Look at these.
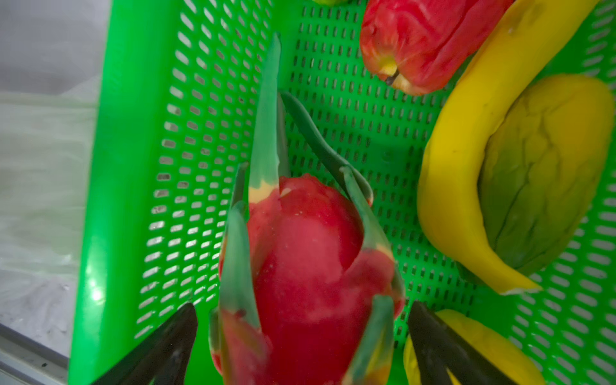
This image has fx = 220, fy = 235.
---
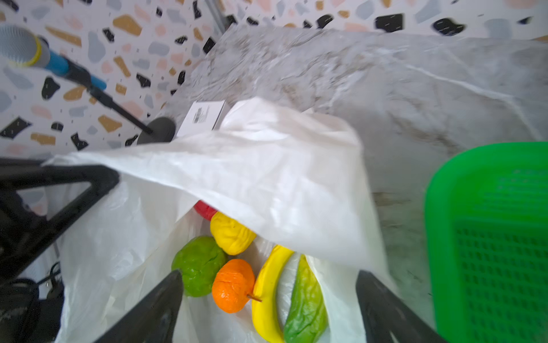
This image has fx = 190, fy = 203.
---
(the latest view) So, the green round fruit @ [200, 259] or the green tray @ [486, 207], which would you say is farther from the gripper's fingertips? green tray
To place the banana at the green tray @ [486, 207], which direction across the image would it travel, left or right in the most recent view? right
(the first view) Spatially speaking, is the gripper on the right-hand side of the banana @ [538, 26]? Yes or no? No
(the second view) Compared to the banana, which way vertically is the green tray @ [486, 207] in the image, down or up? up
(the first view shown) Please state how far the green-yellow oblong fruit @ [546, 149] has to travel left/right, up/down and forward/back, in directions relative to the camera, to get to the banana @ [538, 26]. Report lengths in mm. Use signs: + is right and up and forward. (-16, 52, -11)
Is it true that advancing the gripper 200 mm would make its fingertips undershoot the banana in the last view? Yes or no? No
